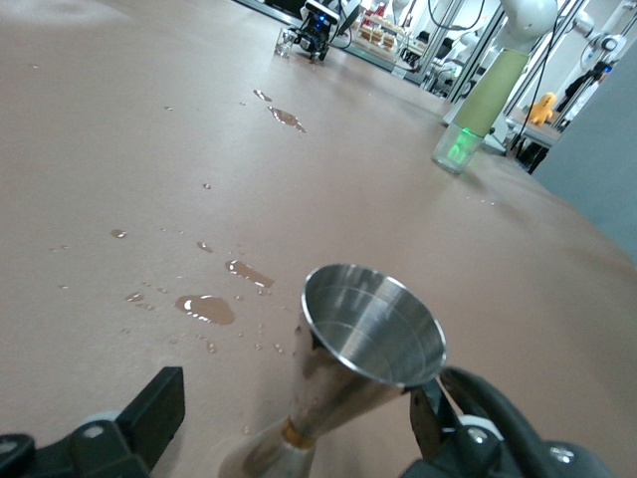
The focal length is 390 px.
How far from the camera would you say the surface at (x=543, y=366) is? I'd estimate 34.7 cm.
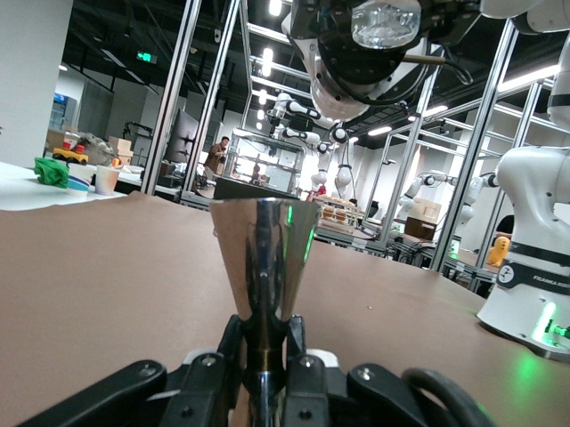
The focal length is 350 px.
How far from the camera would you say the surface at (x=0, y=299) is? I'd estimate 32.5 cm.
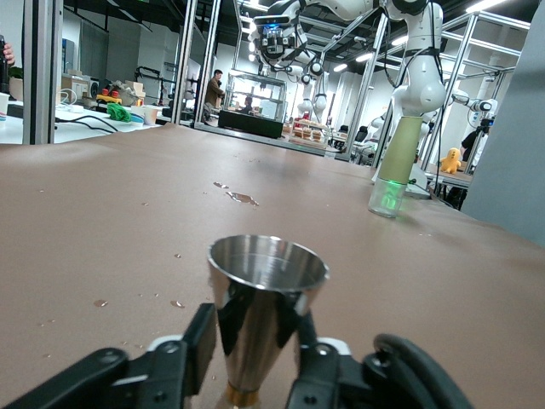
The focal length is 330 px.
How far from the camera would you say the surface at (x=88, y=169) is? I'd estimate 61.2 cm.
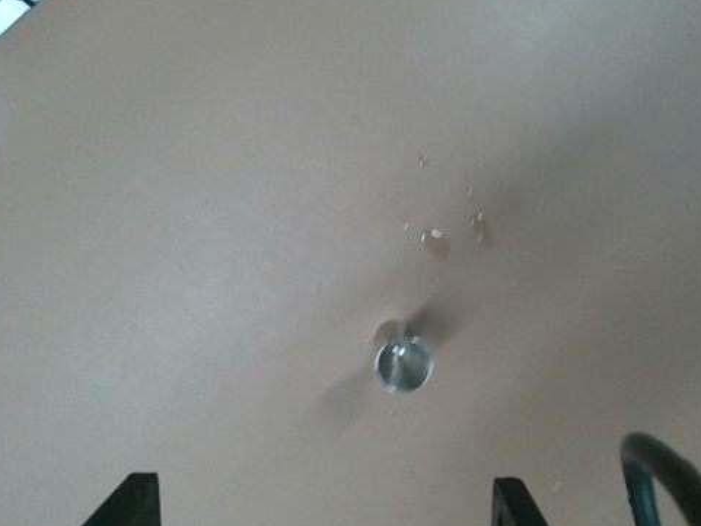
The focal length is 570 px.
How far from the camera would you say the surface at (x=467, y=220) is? I'd estimate 58.7 cm.
